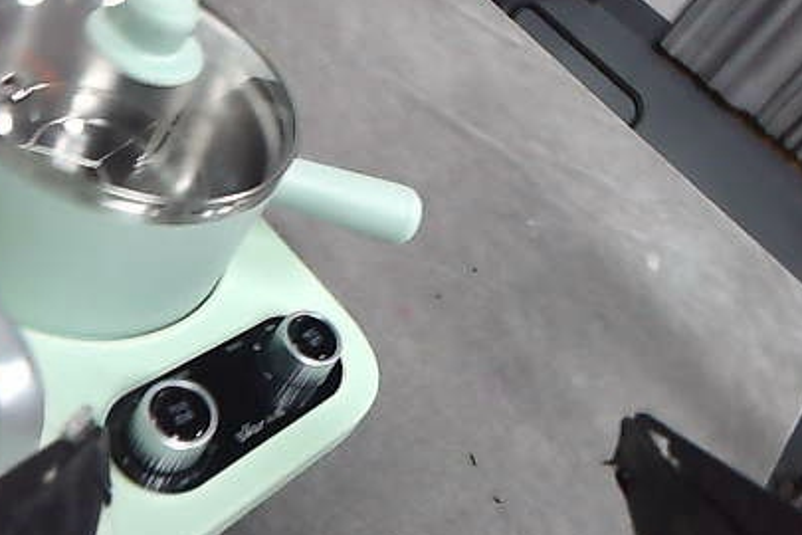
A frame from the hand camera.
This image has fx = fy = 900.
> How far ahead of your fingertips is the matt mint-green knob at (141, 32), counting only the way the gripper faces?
Around 26.4 cm to go.
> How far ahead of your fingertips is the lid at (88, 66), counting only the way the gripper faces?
Around 26.8 cm to go.
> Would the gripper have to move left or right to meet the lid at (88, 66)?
Looks like left.
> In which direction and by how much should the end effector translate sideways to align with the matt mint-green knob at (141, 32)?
Roughly 9.2 cm to the left.
